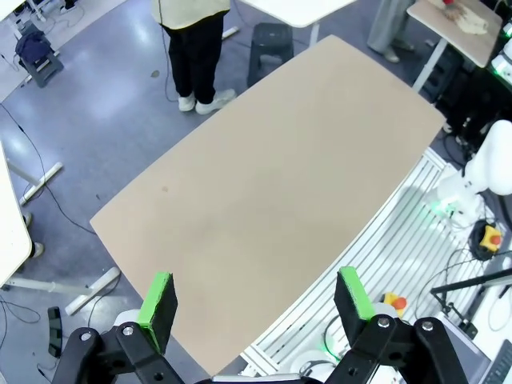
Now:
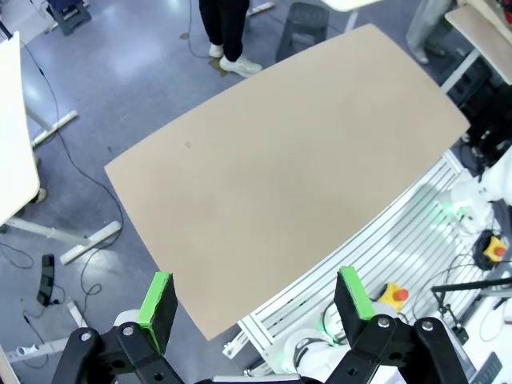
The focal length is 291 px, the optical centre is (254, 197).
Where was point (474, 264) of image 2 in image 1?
[471, 259]
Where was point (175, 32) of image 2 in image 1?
[147, 70]
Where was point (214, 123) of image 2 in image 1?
[188, 164]
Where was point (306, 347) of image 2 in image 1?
[310, 369]
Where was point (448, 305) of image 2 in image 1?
[451, 303]
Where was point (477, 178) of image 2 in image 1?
[460, 171]
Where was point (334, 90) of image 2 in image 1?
[302, 111]
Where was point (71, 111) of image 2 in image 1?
[56, 163]
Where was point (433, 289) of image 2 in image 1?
[432, 291]
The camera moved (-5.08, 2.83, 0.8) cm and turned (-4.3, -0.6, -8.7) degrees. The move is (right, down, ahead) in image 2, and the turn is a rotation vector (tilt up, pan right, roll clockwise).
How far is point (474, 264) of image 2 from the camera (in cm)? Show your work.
Same point in image 1: (471, 259)
Lens distortion: too large to triangulate
Estimated depth ≈ 89.0 cm
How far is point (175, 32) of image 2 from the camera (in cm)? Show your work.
Same point in image 1: (147, 70)
Lens distortion: too large to triangulate
Estimated depth ≈ 213.8 cm
